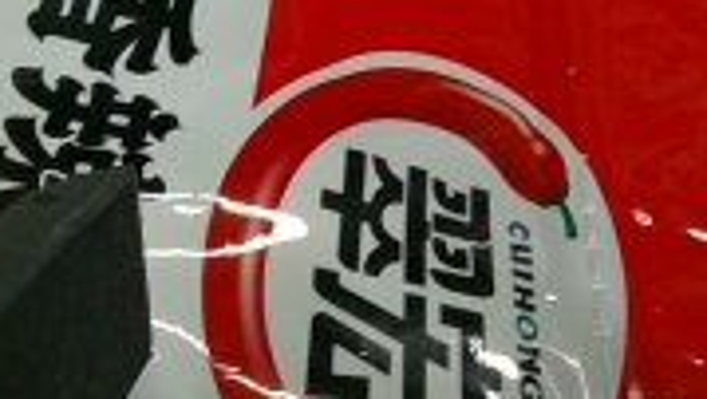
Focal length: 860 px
* **the spot at (464, 33) depth estimate:** 158mm
* **the spot at (436, 33) depth estimate:** 158mm
* **the red packet seen at (432, 274) depth estimate:** 132mm
* **the spot at (369, 120) depth estimate:** 146mm
* **the spot at (673, 231) depth estimate:** 136mm
* **the spot at (669, 9) depth estimate:** 160mm
* **the spot at (183, 246) distance from viewpoint:** 130mm
* **the spot at (246, 203) z-depth:** 135mm
